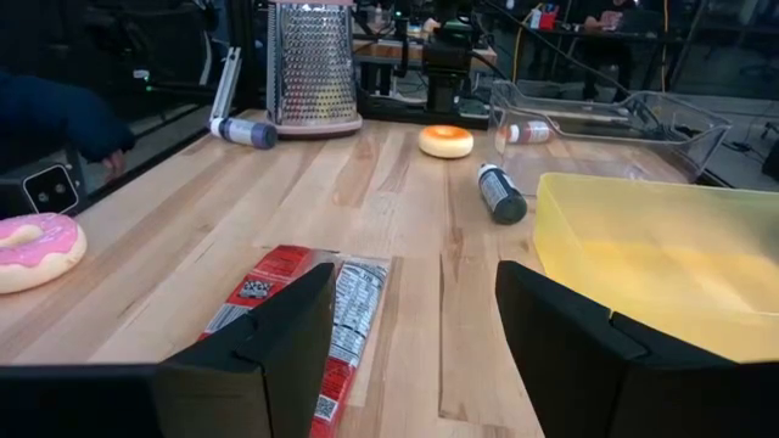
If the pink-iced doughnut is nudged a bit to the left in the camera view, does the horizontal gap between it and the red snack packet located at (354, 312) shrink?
No.
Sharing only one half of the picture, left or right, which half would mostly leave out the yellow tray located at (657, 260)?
Left.
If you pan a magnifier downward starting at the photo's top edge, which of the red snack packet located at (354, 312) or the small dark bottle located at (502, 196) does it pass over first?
The small dark bottle.
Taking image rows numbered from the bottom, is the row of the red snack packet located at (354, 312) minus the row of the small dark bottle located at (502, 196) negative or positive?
Negative.
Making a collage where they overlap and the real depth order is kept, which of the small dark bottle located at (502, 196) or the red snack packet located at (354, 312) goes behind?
The small dark bottle.
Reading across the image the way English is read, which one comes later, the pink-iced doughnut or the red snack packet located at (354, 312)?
The red snack packet.
